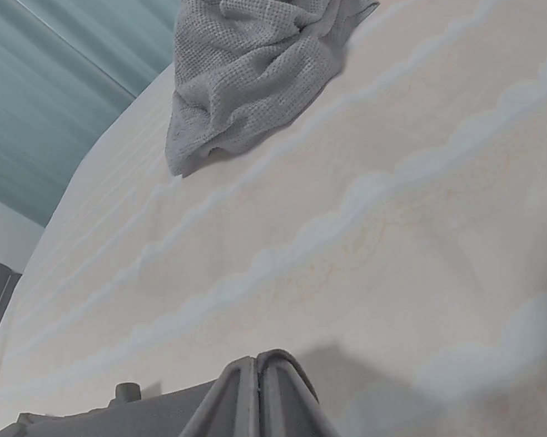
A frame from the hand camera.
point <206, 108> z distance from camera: 21.0 centimetres
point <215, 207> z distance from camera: 19.7 centimetres
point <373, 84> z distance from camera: 16.5 centimetres
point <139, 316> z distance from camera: 18.6 centimetres
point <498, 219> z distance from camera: 8.5 centimetres
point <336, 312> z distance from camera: 10.6 centimetres
